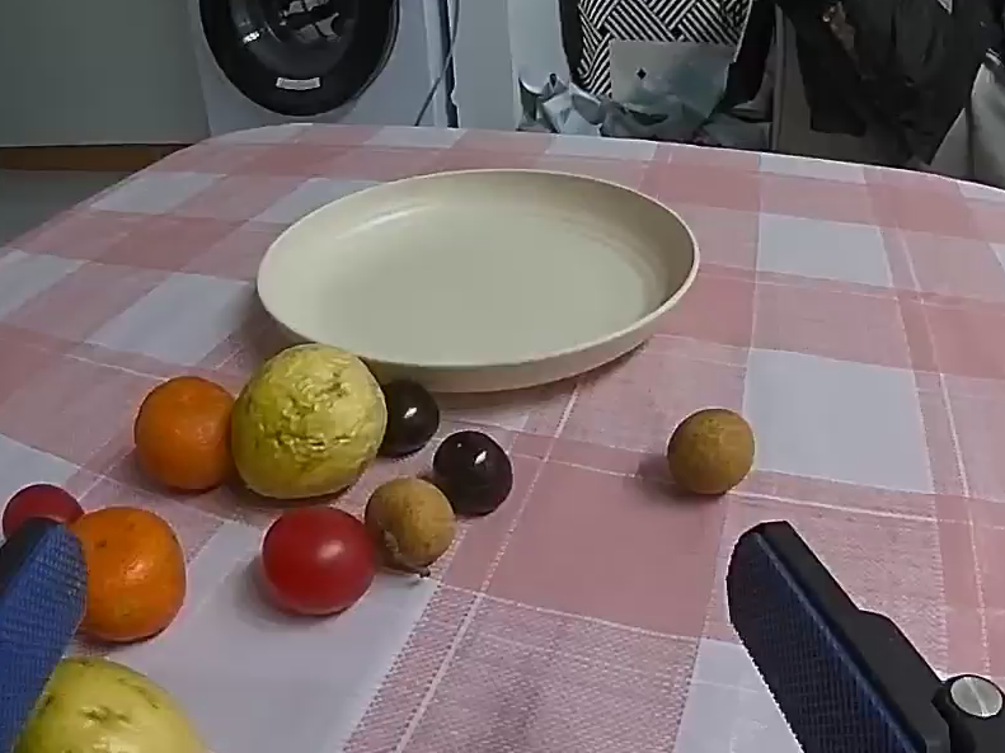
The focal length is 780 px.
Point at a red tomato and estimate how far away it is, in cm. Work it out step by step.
Position in the image: (318, 559)
Edges: (258, 558), (378, 566)
Apparent size = √((378 − 258)² + (566 − 558)²) = 120 px
True size ≈ 3.2 cm
Depth = focal length × true size ÷ apparent size = 780 × 3.2 ÷ 120 = 20.8 cm
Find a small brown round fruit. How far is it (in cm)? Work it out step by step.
Position in the image: (411, 521)
Edges: (392, 481), (432, 567)
Apparent size = √((432 − 392)² + (567 − 481)²) = 95 px
True size ≈ 2.6 cm
Depth = focal length × true size ÷ apparent size = 780 × 2.6 ÷ 95 = 21.3 cm
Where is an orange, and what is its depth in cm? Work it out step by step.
Position in the image: (184, 432)
Edges: (183, 376), (183, 493)
Apparent size = 493 − 376 = 117 px
True size ≈ 3.8 cm
Depth = focal length × true size ÷ apparent size = 780 × 3.8 ÷ 117 = 25.3 cm
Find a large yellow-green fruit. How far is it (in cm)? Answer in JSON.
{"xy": [309, 419], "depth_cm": 22.3}
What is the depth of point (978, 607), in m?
0.16
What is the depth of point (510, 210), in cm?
42.1
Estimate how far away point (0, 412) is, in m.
0.31
